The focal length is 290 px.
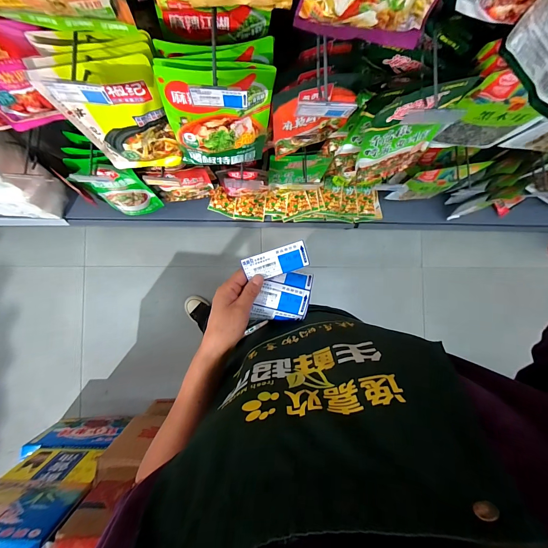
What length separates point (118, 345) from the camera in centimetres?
119.5

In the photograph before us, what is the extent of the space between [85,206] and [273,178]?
735 millimetres

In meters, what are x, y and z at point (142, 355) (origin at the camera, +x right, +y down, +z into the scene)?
(-0.570, 0.353, 1.254)

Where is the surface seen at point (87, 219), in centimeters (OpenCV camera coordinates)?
(-74.0, -21.7, 114.5)

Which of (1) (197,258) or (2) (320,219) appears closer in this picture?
(2) (320,219)

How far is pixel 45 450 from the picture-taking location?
946 mm

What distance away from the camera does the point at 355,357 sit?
0.283 meters

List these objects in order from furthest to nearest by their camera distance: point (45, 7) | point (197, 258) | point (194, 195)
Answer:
1. point (197, 258)
2. point (194, 195)
3. point (45, 7)

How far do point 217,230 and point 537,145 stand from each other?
108.7 centimetres

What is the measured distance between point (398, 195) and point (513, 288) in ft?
2.668

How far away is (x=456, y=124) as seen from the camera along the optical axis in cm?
69.0

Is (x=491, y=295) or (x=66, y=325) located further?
(x=491, y=295)

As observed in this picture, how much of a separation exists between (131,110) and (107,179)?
0.361 m

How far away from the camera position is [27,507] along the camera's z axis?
659mm

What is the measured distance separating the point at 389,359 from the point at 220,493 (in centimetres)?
17.7

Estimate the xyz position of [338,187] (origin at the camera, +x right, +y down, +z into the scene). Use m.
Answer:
(0.259, -0.349, 1.166)

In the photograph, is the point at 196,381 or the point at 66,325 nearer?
the point at 196,381

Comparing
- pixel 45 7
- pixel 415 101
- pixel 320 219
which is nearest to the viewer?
pixel 45 7

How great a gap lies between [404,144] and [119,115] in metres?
0.611

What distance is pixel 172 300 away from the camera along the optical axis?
130.6 cm

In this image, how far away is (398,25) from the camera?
0.394 metres

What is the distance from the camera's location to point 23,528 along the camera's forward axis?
0.605 meters

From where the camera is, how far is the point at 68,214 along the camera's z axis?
107.3 centimetres
